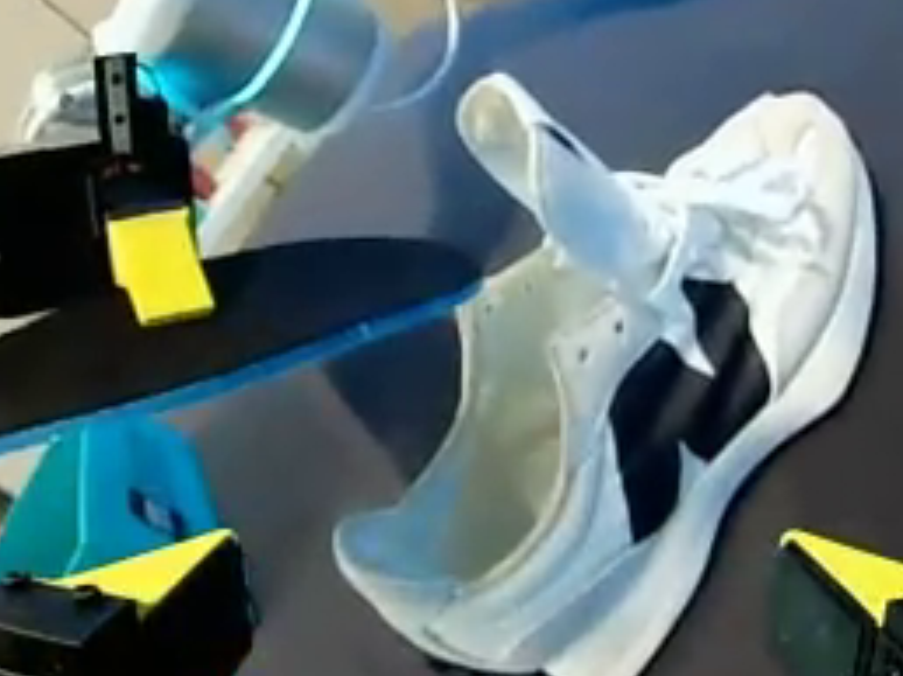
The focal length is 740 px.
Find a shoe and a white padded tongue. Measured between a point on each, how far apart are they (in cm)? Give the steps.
Shoe: pixel (684, 316), depth ≈ 26.1 cm
White padded tongue: pixel (582, 211), depth ≈ 22.9 cm
Gap across the image ≈ 5.3 cm
Depth gap = 26.1 − 22.9 = 3.2 cm
Straight-line distance = √(gap across the image² + depth gap²) = √(5.3² + 3.2²) = 6.2 cm
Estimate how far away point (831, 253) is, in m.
0.27
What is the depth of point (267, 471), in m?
0.59
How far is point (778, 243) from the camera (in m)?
0.27
